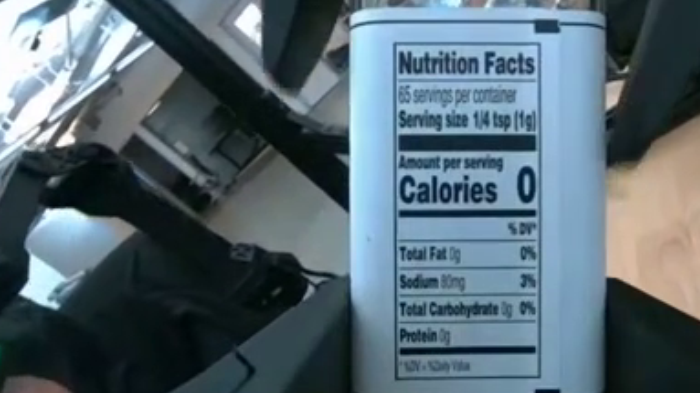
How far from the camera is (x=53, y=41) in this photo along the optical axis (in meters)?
4.588

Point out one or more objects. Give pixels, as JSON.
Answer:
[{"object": "glass spice jar", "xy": [477, 198]}]

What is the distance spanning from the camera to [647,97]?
87mm

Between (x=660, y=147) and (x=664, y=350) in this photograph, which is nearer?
(x=664, y=350)

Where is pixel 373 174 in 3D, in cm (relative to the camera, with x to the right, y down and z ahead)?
(0.4, -0.3, 9.2)

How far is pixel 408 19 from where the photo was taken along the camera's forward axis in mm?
90

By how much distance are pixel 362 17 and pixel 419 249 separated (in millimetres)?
37

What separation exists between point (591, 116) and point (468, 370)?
43 millimetres

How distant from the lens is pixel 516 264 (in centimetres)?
8.8

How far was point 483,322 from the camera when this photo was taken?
0.292ft

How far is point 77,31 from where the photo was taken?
465.5 centimetres

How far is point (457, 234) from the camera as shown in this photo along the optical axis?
89 millimetres

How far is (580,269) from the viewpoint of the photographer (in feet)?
0.285

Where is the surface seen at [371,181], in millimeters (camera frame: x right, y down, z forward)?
(4, -2, 92)

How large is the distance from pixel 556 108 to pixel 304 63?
0.045 m

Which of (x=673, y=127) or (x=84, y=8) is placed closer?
(x=673, y=127)

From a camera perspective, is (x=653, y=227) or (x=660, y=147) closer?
(x=653, y=227)

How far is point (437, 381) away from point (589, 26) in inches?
2.33
